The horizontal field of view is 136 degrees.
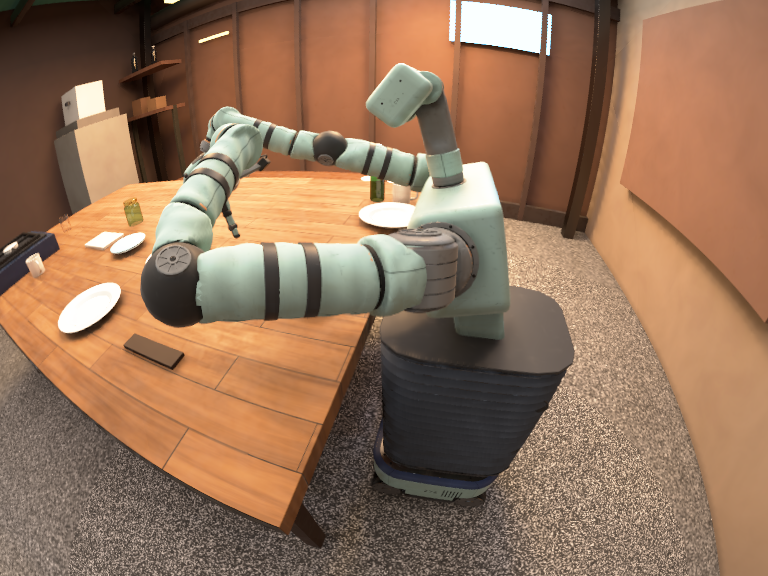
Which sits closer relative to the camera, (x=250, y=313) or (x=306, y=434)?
(x=250, y=313)

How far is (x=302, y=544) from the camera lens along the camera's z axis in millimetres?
887

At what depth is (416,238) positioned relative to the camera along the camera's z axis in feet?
1.286

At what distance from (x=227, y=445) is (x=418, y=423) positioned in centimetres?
49.5

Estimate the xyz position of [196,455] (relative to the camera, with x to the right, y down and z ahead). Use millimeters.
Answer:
(-325, 290, 442)

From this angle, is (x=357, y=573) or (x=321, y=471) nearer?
(x=357, y=573)

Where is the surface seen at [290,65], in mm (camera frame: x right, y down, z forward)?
(-1057, -2515, 2945)

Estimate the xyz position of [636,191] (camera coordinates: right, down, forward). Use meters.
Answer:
(1.966, -0.751, 1.898)

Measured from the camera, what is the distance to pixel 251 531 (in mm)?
902

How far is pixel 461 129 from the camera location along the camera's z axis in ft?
9.896

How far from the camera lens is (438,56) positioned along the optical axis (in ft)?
8.613

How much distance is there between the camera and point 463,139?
307.2cm

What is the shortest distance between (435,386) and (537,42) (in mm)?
3316

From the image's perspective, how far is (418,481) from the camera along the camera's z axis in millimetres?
918

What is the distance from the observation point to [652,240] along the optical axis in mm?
1821

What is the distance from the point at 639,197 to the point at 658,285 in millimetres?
688

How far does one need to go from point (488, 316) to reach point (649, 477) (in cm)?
137.3

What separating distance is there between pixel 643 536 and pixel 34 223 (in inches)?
220.70

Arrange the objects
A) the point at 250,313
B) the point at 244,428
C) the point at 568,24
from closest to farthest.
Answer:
the point at 250,313, the point at 244,428, the point at 568,24

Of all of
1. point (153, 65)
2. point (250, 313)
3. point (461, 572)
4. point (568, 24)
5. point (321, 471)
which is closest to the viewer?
point (250, 313)

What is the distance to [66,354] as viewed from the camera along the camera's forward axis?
1.890 ft

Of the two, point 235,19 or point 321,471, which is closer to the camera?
point 321,471

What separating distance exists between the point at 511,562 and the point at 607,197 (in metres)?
3.174
